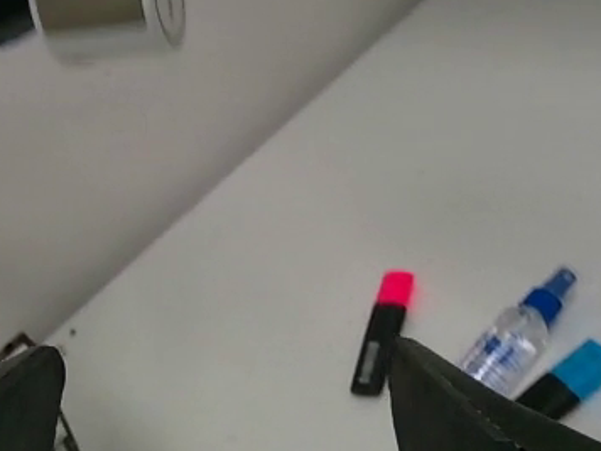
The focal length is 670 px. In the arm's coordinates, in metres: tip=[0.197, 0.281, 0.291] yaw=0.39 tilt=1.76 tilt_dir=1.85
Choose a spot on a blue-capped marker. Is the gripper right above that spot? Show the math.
Blue-capped marker: pixel (566, 375)
Where the gripper would land: below the picture
Gap right in the picture ~ 0.073 m
Gap up in the picture ~ 0.160 m
Picture right, in the arm's axes = (cos(yaw), sin(yaw)) = (cos(0.39), sin(0.39)) = (0.925, 0.380)
Picture up, in the arm's axes = (-sin(yaw), cos(yaw)) = (-0.380, 0.925)
Move = gap right * picture right + gap up * picture up = 0.073 * (0.925, 0.380) + 0.160 * (-0.380, 0.925) = (0.007, 0.176) m
New position = tip + move = (0.197, 0.281) + (0.007, 0.176) = (0.204, 0.457) m
Length of the move = sqrt(0.007**2 + 0.176**2) = 0.176 m
Lined up (within 0.02 m)? 0.176 >= 0.02, so no
